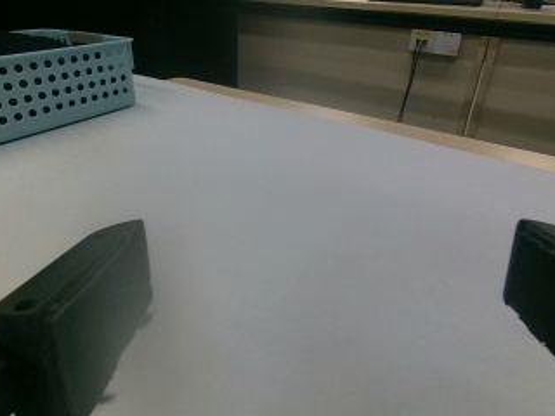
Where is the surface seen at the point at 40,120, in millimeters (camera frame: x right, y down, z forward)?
(-255, -94, 412)

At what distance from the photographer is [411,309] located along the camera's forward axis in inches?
8.22

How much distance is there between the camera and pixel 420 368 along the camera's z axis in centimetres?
17.7

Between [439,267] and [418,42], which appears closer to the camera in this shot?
[439,267]

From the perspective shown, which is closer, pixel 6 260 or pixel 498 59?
pixel 6 260

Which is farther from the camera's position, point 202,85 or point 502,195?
point 202,85

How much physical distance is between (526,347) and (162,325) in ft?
0.616

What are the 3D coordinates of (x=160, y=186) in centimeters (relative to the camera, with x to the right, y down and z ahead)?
(-10.0, -1.8, 32.5)

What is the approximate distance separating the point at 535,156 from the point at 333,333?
39.6 cm

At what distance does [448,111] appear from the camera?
56.31 inches

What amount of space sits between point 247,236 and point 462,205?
181 millimetres

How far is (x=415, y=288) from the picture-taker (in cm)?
22.3

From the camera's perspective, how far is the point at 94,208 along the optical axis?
0.961 feet

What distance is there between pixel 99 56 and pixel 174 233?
299mm

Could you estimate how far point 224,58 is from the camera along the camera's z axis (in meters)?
1.396

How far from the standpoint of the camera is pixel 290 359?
18.1cm

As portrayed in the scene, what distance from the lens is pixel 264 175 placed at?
346 millimetres
